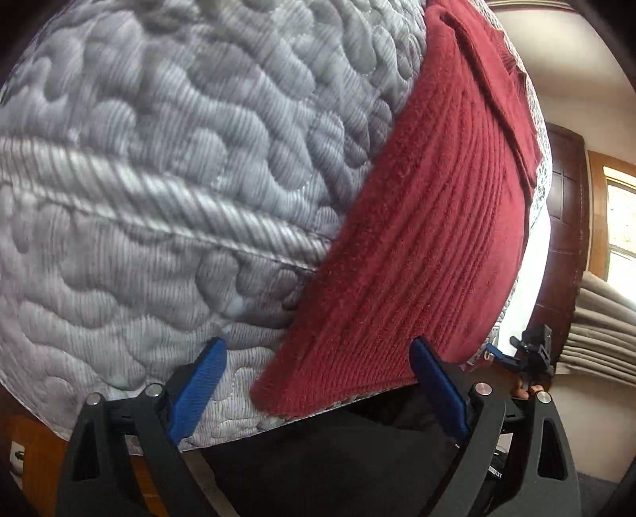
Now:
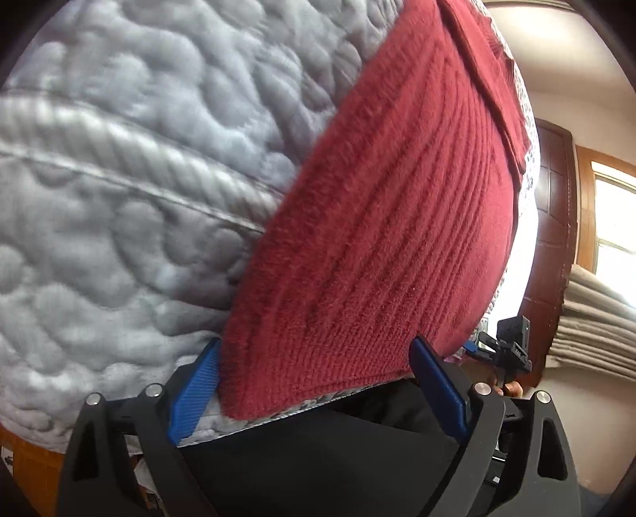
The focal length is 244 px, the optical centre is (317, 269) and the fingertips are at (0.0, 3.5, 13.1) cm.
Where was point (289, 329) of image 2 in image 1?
[327, 342]
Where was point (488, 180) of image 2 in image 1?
[499, 200]
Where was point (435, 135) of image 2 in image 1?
[452, 174]
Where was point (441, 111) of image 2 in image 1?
[458, 150]
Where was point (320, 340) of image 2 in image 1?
[350, 350]
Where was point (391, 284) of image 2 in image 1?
[410, 303]
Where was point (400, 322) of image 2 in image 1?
[416, 334]
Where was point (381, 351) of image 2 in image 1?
[399, 359]
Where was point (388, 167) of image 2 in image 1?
[412, 210]
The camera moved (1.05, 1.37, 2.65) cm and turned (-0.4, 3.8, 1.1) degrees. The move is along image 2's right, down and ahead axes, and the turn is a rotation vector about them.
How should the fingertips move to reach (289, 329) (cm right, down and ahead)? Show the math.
Match in image 1: (327, 342)
Lens distortion: small
Without the rotation = (327, 342) rotated by (0.4, -3.8, -1.1) degrees = (312, 340)
Disparity in x = 312 - 289 = 23 px
Pixels from centre = 312 - 317 = -5 px
Depth = (focal length · move right - pixels from centre · move ahead) / disparity = (244 · 1.05 - (-5) · 2.65) / 23 = (256.2 - (-13.25)) / 23 = 269.45 / 23 = 11.7 cm
Right of the camera = (x - centre x) · depth / focal length = (289 - 317) · 11.7 / 244 = -1.3 cm
Down from the camera = (y - centre y) · depth / focal length = (329 - 269) · 11.7 / 244 = 2.9 cm
From the fingertips = (right, down, depth) - fingertips = (-1.3, 2.9, 11.7) - (0.0, 3.5, 13.1) = (-1.3, -0.6, -1.4) cm
Between the fingers? yes
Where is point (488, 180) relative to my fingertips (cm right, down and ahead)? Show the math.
Match in image 1: (499, 200)
Lens distortion: too large to triangulate
Estimated depth ≈ 21.3 cm
Right of the camera ≈ 19.4 cm
Down from the camera ≈ -10.2 cm
From the fingertips = (right, down, depth) - fingertips = (19.4, -10.2, 21.3) - (0.0, 3.5, 13.1) = (19.4, -13.7, 8.2) cm
Between the fingers? no
